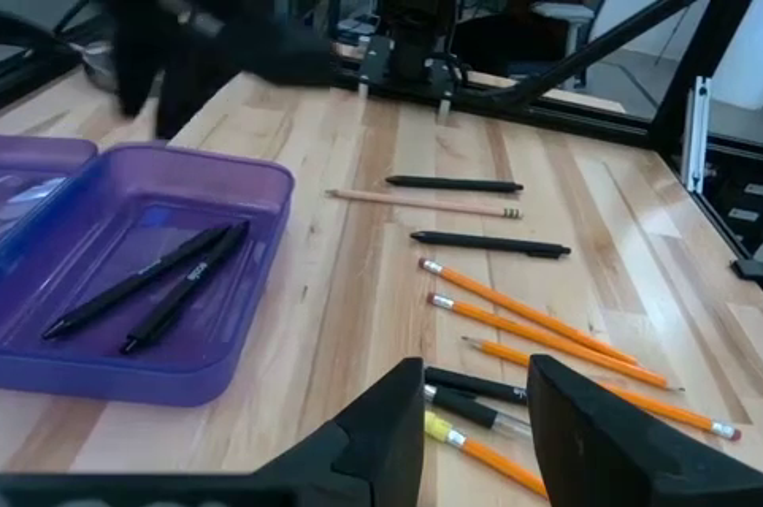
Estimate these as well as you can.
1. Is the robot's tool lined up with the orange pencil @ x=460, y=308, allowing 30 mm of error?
nope
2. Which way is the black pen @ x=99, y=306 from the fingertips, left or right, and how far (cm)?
20.6 left
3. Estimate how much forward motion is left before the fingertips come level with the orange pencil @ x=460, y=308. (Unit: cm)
24.8
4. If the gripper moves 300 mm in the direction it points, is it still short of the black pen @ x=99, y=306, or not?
nope
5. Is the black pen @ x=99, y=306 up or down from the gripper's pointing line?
down
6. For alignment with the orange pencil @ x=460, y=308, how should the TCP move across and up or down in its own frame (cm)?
0.7 right; 8.3 down
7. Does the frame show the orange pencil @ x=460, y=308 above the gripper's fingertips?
yep
